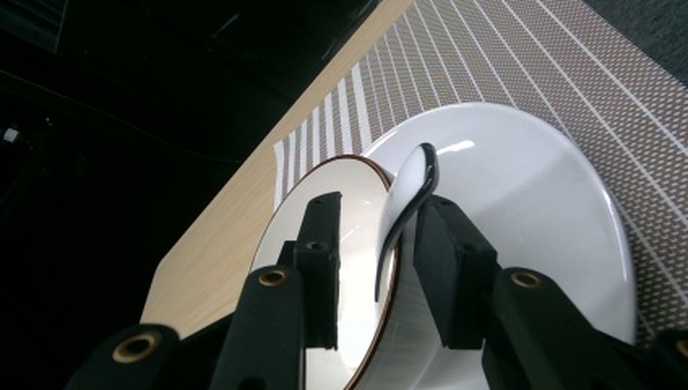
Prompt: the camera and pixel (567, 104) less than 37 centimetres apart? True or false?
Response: true

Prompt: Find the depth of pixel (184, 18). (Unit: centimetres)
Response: 134.1 centimetres

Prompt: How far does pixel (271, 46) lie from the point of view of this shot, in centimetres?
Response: 150.6 centimetres

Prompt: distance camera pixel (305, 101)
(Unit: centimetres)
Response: 44.0 centimetres

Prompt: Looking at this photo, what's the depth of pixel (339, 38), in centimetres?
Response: 178.0 centimetres

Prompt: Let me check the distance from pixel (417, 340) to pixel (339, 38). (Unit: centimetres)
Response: 186.0 centimetres

